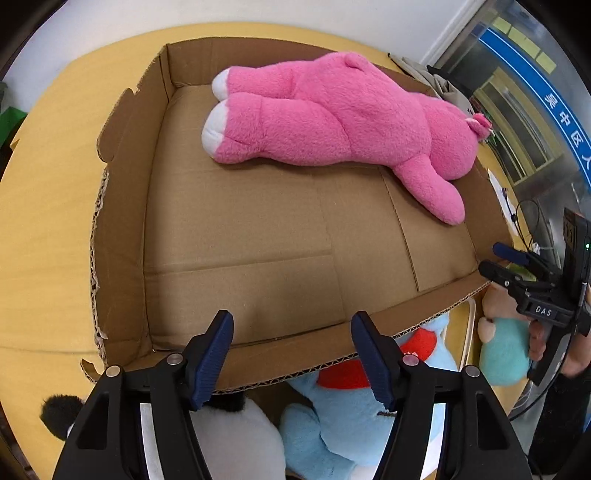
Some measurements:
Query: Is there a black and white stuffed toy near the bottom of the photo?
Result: Yes
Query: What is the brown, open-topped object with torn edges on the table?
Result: A cardboard box
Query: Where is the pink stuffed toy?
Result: In the cardboard box
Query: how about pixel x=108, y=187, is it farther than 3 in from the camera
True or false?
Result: true
